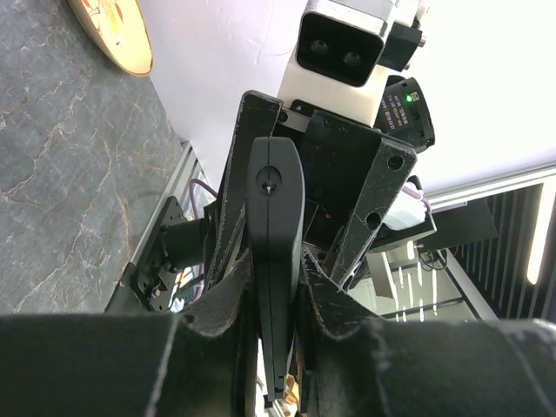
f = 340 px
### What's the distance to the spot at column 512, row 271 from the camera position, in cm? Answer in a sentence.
The camera sees the spot at column 512, row 271 at a depth of 320.6 centimeters.

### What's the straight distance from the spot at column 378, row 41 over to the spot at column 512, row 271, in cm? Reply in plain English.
Straight-line distance, the spot at column 378, row 41 to the spot at column 512, row 271: 382.4 centimeters.

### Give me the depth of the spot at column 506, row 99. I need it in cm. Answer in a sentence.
Relative to the camera, the spot at column 506, row 99 sits at a depth of 69.4 centimeters.

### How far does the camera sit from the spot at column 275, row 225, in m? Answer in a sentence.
The distance from the camera to the spot at column 275, row 225 is 0.076 meters.

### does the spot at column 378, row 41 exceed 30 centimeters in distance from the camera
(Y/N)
N

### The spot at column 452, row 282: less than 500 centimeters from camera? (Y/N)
Y

